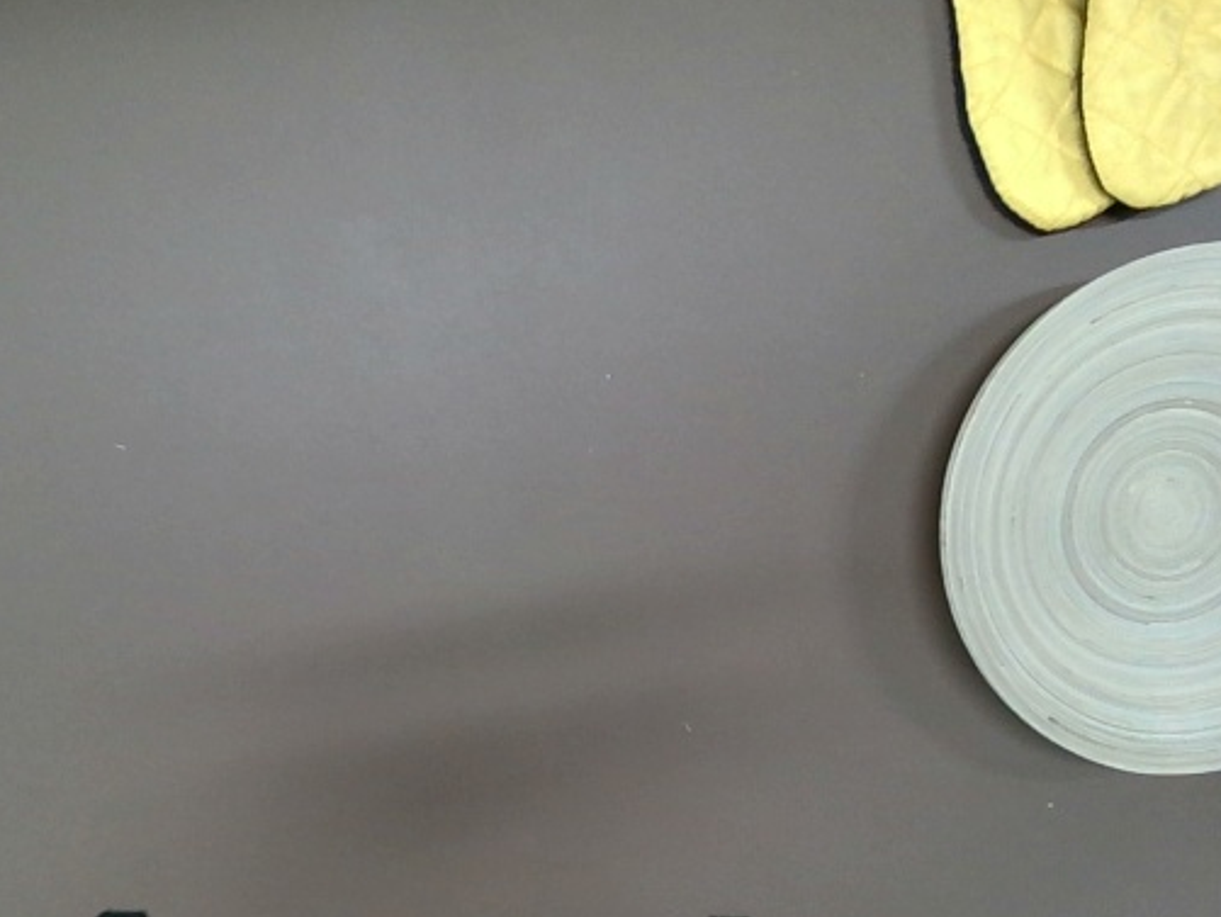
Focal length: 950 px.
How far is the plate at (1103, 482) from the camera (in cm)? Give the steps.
Real span ~ 27.9 cm
Edge pixels: (1101, 278), (1101, 762)
Apparent span = 762 - 278 = 484 px
Distance = focal length * real span / apparent span = 950 * 27.9 / 484 = 54.8 cm
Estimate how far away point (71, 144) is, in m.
0.506
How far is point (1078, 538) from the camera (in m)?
0.543
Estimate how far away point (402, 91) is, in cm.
50.6
